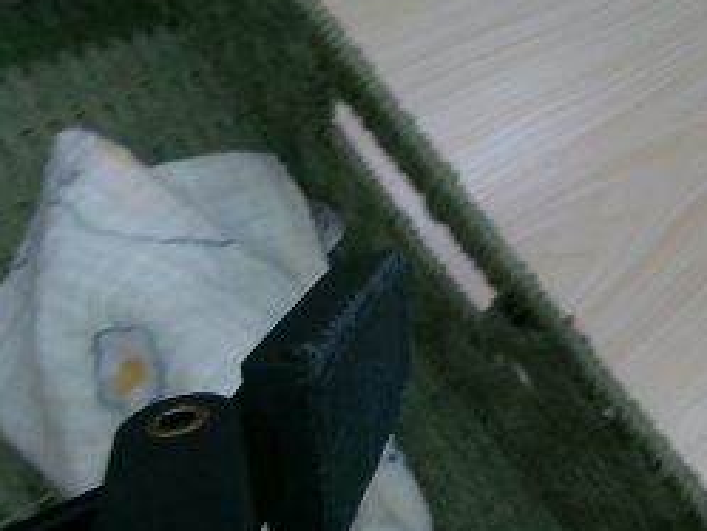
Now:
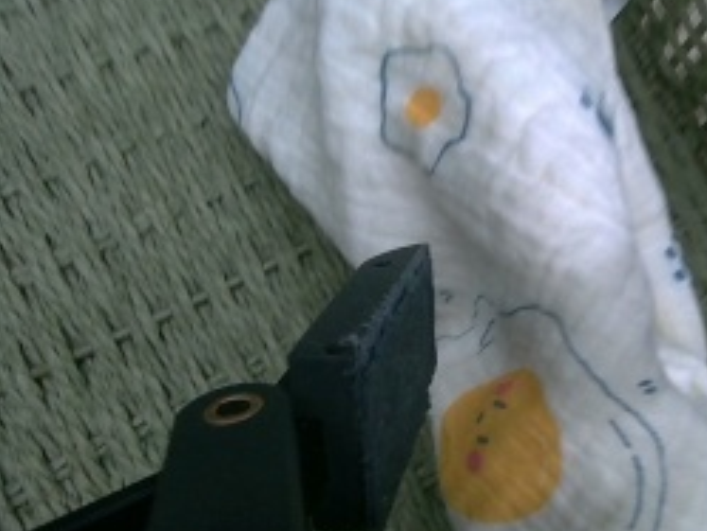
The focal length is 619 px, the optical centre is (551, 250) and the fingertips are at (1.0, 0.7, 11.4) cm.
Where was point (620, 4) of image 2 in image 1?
[337, 233]
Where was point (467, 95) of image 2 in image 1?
[160, 364]
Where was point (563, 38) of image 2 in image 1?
[257, 294]
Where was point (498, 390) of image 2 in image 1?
out of view
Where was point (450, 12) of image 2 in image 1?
[147, 298]
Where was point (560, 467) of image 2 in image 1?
out of view
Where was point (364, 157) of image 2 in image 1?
[83, 418]
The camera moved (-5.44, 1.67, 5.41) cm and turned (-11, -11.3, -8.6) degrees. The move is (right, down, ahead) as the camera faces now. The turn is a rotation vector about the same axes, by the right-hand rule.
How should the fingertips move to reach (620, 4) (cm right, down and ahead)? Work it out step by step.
Match in image 1: (337, 233)
Lens distortion: small
Without the rotation = (337, 233) rotated by (11, 11.3, 8.6) degrees = (476, 93)
Disparity in x = 476 - 620 = -144 px
Pixels from centre = 476 - 551 = -75 px
Depth = (focal length * move right - pixels from centre * move ahead) / disparity = (619 * (-5.44) - (-75) * 5.41) / (-144) = (-3367.36 - (-405.75)) / (-144) = -2961.61 / (-144) = 20.6 cm
Right of the camera = (x - centre x) * depth / focal length = (620 - 551) * 20.6 / 619 = 2.3 cm
Down from the camera = (y - centre y) * depth / focal length = (4 - 250) * 20.6 / 619 = -8.2 cm
Offset = (right, down, depth) - fingertips = (2.3, -8.2, 20.6) - (1.0, 0.7, 11.4) = (1.3, -8.9, 9.2) cm
If I closed now, would that point be between the fingertips? no
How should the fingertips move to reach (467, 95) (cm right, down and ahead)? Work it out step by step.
Match in image 1: (160, 364)
Lens distortion: small
Without the rotation = (160, 364) rotated by (11, 11.3, 8.6) degrees = (313, 194)
Disparity in x = 313 - 467 = -154 px
Pixels from centre = 313 - 551 = -238 px
Depth = (focal length * move right - pixels from centre * move ahead) / disparity = (619 * (-5.44) - (-238) * 5.41) / (-154) = (-3367.36 - (-1287.58)) / (-154) = -2079.78 / (-154) = 13.5 cm
Right of the camera = (x - centre x) * depth / focal length = (467 - 551) * 13.5 / 619 = -1.8 cm
Down from the camera = (y - centre y) * depth / focal length = (95 - 250) * 13.5 / 619 = -3.4 cm
Offset = (right, down, depth) - fingertips = (-1.8, -3.4, 13.5) - (1.0, 0.7, 11.4) = (-2.8, -4.1, 2.1) cm
If I closed now, would that point be between the fingertips? no
